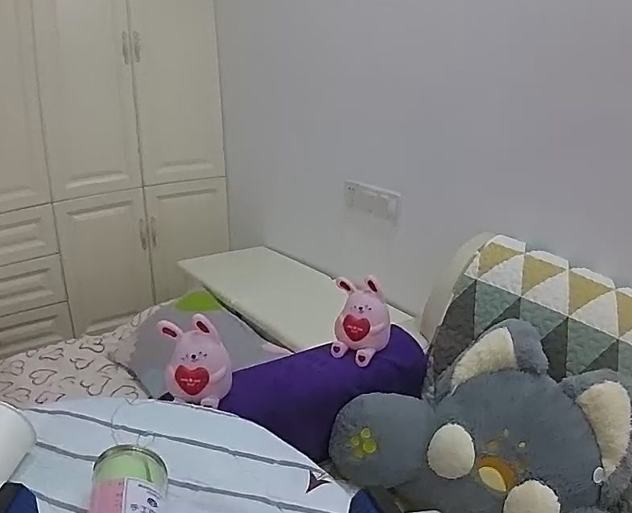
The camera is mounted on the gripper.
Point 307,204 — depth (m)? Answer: 1.80 m
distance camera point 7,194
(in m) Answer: 1.68 m
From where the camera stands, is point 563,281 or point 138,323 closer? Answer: point 563,281
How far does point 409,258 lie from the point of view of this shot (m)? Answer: 1.42 m
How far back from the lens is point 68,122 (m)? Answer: 1.78 m
